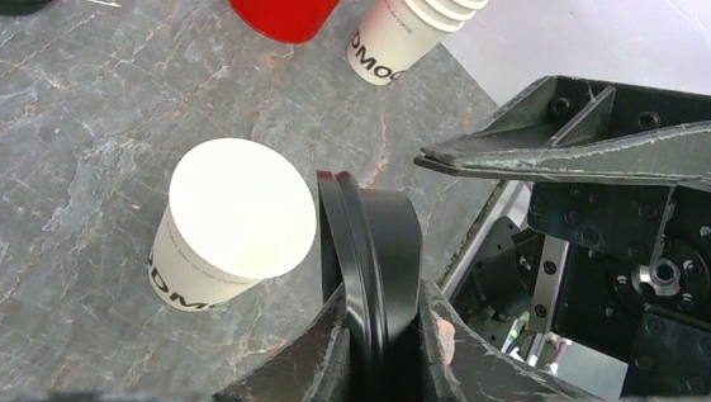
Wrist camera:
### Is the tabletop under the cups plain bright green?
No, the tabletop is grey with a veined, stone-like pattern.

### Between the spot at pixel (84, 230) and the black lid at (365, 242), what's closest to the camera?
The black lid at (365, 242)

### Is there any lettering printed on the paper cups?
Yes, dark letters are printed on the sides of the cups.

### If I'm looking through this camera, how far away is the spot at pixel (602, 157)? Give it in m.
0.146 meters

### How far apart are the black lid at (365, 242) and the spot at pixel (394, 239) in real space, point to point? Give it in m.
0.008 meters

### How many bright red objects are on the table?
Just one.

